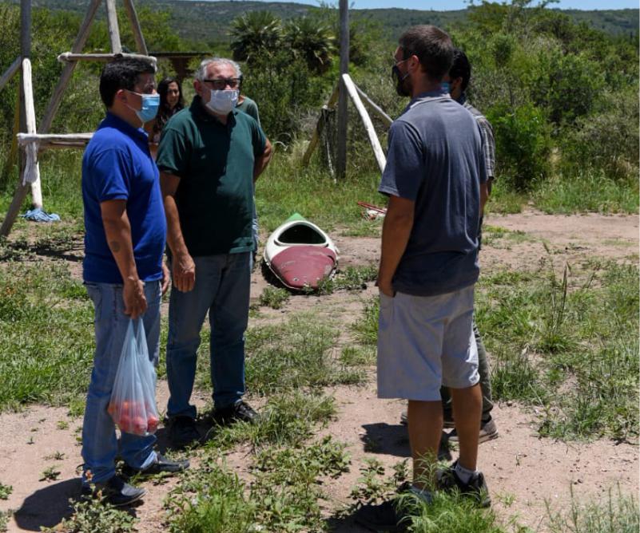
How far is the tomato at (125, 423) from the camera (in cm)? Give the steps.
Opposite edges: (124, 409), (124, 432)
True size ≈ 9.9 cm
Size in the image = 432 - 409 = 23 px
Focal length ≈ 850 px
Depth = focal length × true size / size in the image = 850 × 9.9 / 23 = 365.9 cm
